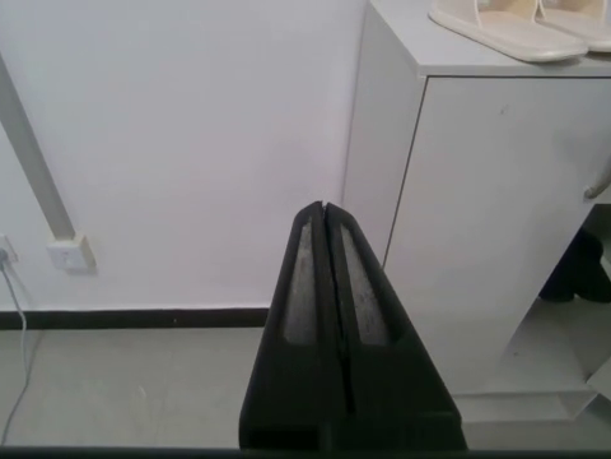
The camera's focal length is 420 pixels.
pixel column 105, row 420 depth from viewpoint: 929 mm
3D dist pixel column 159, row 65 to pixel column 469, row 328: 711 mm
camera range to pixel column 293, row 167: 838 mm
camera depth of pixel column 569, row 193: 558 mm
pixel column 469, row 328 observed depth: 742 mm
depth to pixel column 197, row 346: 1077 mm
pixel column 159, row 65 depth (from camera): 698 mm
pixel column 24, row 274 camera depth: 953 mm
